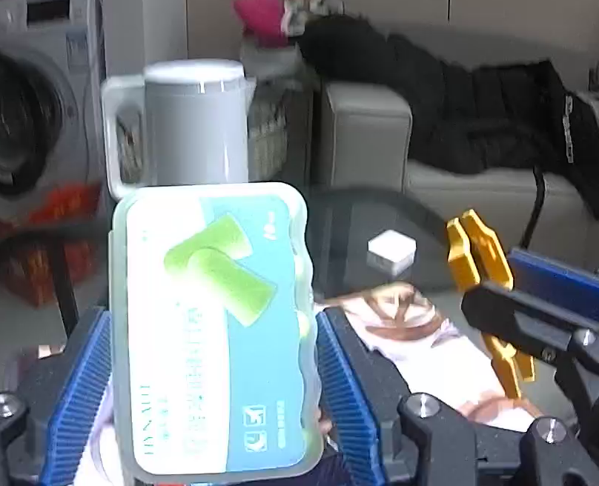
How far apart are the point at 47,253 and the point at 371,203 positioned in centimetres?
50.4

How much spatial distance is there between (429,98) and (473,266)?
112.8 centimetres

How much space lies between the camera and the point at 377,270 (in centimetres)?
56.1

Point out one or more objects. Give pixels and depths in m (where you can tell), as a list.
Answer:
- yellow clip (465, 262): 0.166 m
- gray jug (192, 128): 0.518 m
- clear plastic box (219, 335)

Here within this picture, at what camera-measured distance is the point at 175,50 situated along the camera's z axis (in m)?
1.463

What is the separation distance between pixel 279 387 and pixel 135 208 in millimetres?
56

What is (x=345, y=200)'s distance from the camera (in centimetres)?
74.4

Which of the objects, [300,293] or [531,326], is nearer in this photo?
[300,293]

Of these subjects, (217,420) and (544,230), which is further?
(544,230)

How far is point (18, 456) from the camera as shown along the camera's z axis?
0.202 feet

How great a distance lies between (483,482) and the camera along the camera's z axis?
0.074m

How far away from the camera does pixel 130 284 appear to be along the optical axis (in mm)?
103

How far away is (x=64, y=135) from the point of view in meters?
1.215

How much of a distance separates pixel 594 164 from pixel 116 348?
1.395 meters

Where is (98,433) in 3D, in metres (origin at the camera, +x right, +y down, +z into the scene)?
(-0.149, 0.153, 0.308)

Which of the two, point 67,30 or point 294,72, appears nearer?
point 67,30

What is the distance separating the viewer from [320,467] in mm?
242

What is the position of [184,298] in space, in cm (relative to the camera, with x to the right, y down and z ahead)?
(-2.7, 1.3, 10.5)
